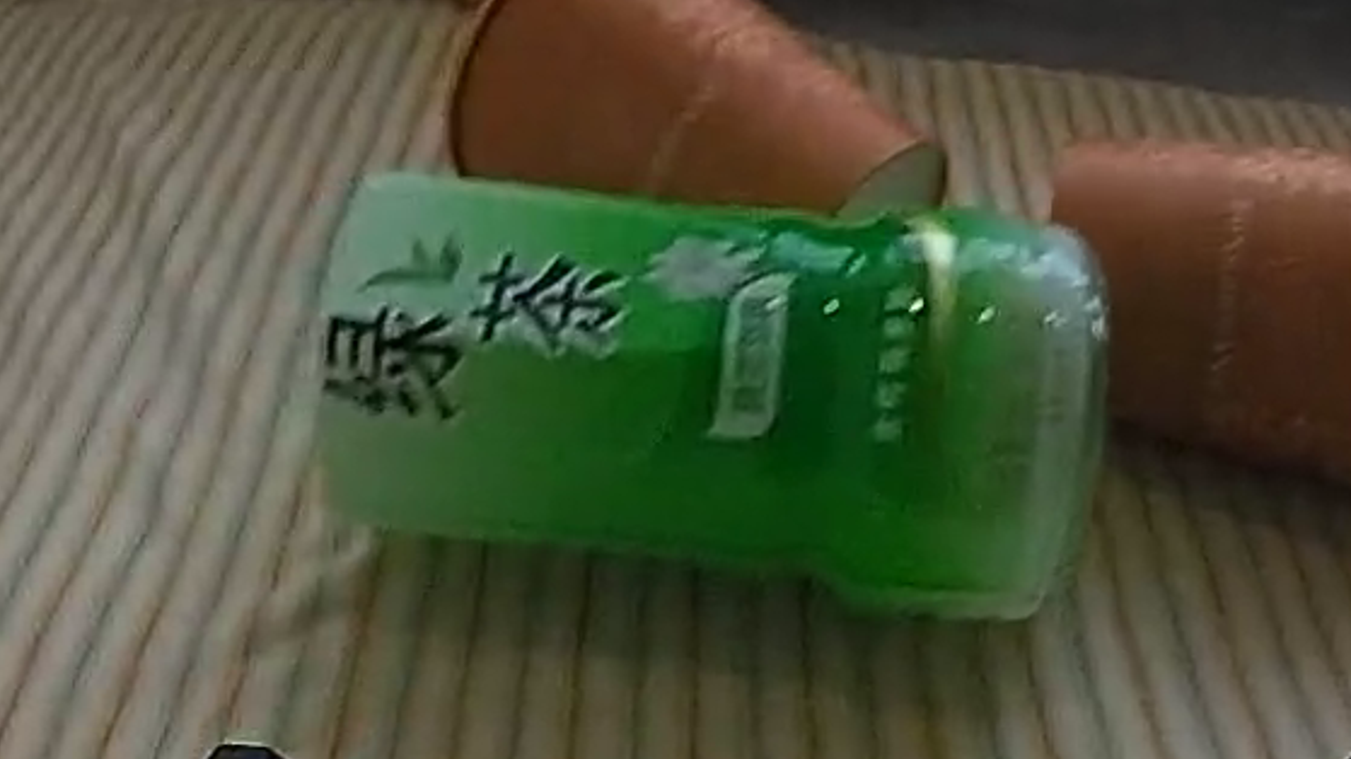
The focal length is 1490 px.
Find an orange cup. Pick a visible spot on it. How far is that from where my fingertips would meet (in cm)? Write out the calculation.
Where the fingertips would meet: pixel (818, 751), depth ≈ 13.1 cm
Orange cup: pixel (1308, 310), depth ≈ 25.7 cm
Forward = object depth - fingertip depth = 25.7 - 13.1 = 12.6 cm
Right of the fingertips ≈ 8.8 cm
Down from the fingertips ≈ -4.4 cm
Total distance = √(forward² + right² + down²) = √(12.6² + 8.8² + (-4.4)²) = 16.0 cm
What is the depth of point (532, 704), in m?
0.227
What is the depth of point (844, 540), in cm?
22.1
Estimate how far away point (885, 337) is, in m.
0.217
